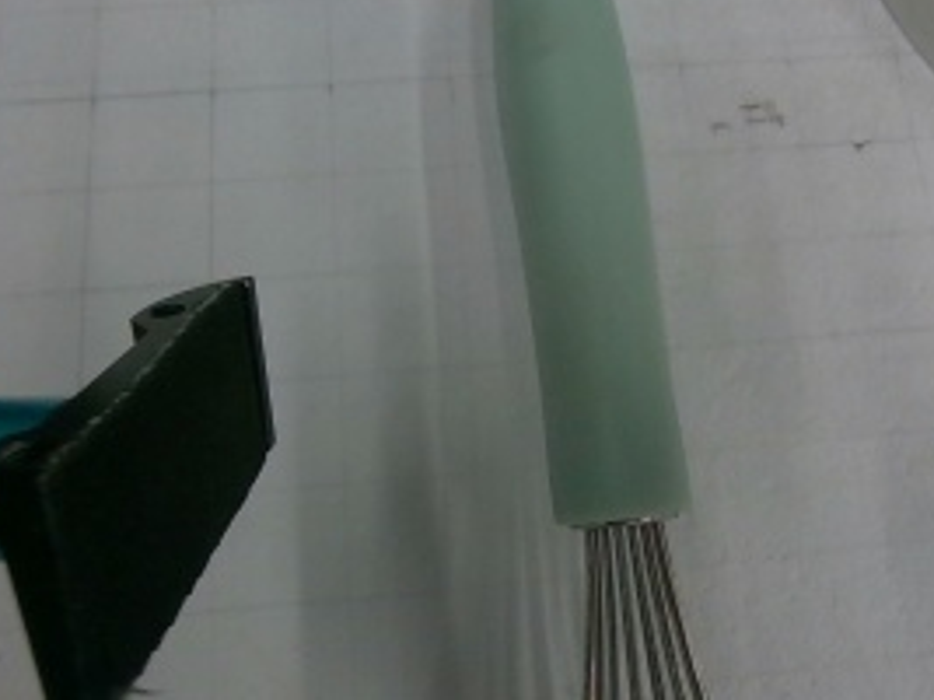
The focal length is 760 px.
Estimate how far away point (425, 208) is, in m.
0.148
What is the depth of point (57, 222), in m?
0.144
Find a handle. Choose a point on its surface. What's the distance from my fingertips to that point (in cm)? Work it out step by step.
Where the fingertips would meet: at (584, 323), depth ≈ 11.2 cm
Handle: at (578, 211), depth ≈ 12.5 cm
Ahead = object depth - fingertip depth = 12.5 - 11.2 = 1.3 cm
Right of the fingertips ≈ 0.0 cm
Down from the fingertips ≈ -1.8 cm
Straight-line distance = sqrt(ahead^2 + right^2 + down^2) = sqrt(1.3^2 + 0.0^2 + (-1.8)^2) = 2.2 cm
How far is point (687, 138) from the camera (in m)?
0.154
